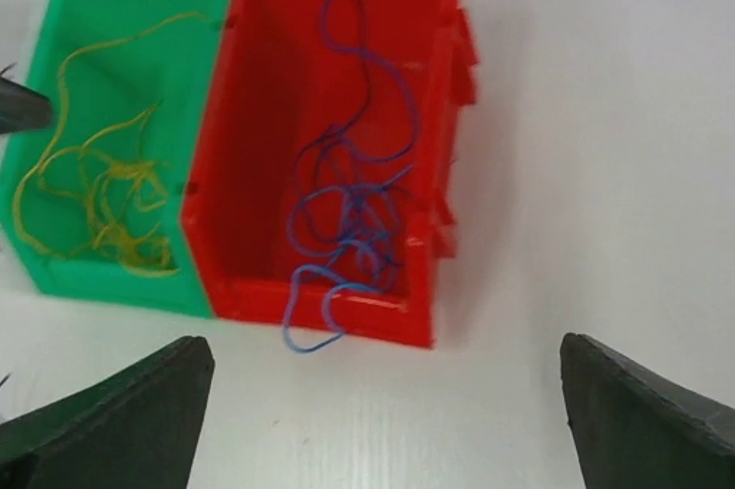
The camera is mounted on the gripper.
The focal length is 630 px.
1. I need to center on the red bin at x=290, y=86. Shift left or right?
A) left
B) right
A) left
2. Along the gripper's pointing direction, would the red bin lie beyond a 10 cm advance?
A) Yes
B) No
A) Yes
